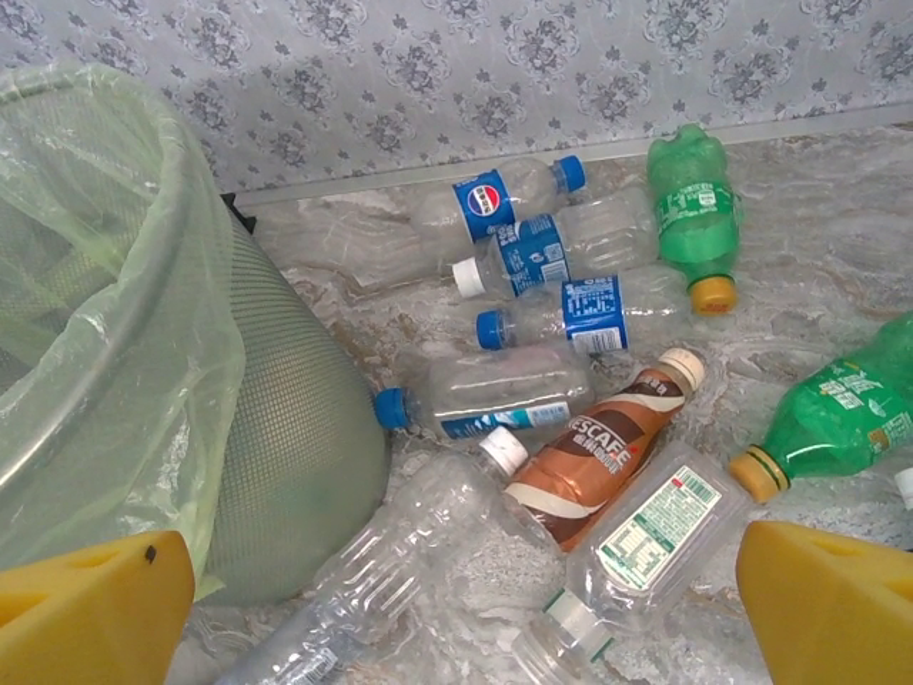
Which vertical line of a 3x3 composition grid lies closer to the green bottle near (x=838, y=420): left or right?
=> Right.
If you stood in front of the camera looking at it, would the green bottle near (x=838, y=420) be on your right?
=> No.
Trimming a strip off just one side edge, which side, right or left, would you crop to cut out the brown bottle near (x=568, y=484) but keep the yellow cap near (x=759, y=474)?
=> Left.
